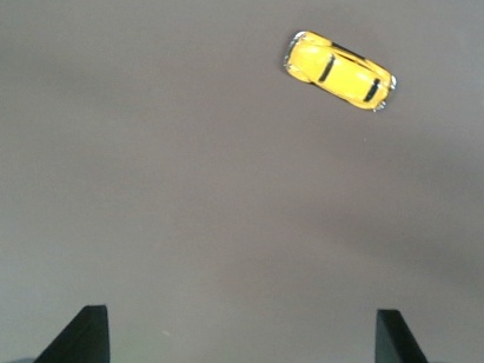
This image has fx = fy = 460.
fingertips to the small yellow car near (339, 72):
12 in.
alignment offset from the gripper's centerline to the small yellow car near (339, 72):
3 in right, 4 in up.
